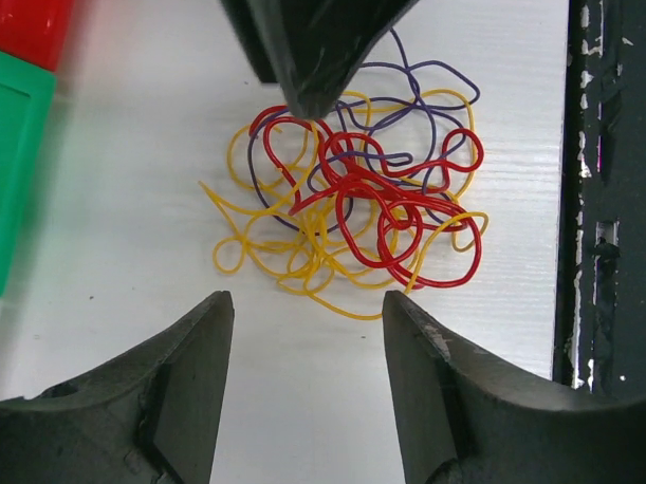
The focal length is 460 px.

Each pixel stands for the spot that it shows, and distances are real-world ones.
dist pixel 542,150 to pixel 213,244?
18.4 centimeters
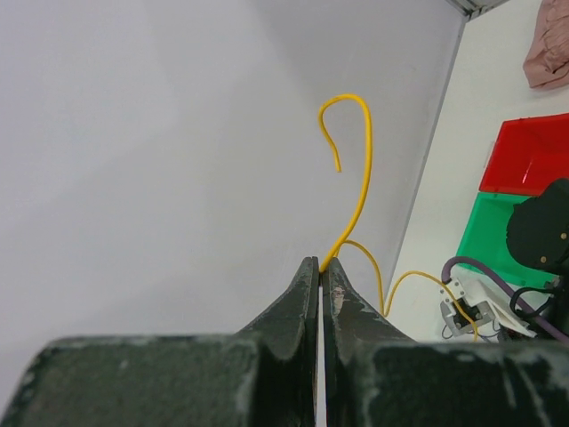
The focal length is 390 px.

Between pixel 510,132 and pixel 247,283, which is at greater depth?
pixel 247,283
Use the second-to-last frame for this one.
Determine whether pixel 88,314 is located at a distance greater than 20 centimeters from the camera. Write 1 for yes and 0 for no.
1
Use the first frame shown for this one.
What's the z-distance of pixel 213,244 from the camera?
25.0 centimeters
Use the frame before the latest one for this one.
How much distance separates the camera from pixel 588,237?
23.8 centimeters
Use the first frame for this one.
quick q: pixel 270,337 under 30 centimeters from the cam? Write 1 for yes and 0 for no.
1
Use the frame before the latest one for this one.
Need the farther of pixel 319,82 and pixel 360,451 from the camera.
pixel 360,451
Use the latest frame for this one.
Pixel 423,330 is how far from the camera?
67.8 centimeters
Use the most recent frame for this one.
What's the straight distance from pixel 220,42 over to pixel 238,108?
12.0 centimeters
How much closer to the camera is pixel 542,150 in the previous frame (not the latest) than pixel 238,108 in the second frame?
47.7 centimeters
